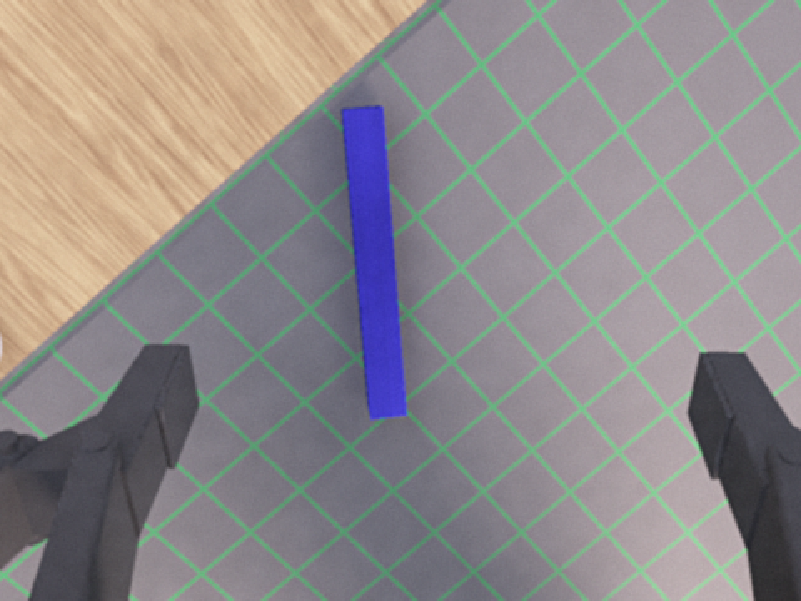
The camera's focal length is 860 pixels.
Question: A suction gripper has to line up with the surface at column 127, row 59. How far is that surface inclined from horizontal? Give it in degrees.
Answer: 0°

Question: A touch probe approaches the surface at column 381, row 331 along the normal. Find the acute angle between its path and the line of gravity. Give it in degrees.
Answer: 0°

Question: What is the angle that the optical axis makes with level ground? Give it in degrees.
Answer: 73°

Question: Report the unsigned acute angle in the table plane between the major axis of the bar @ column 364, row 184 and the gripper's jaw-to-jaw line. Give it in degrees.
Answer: 86°

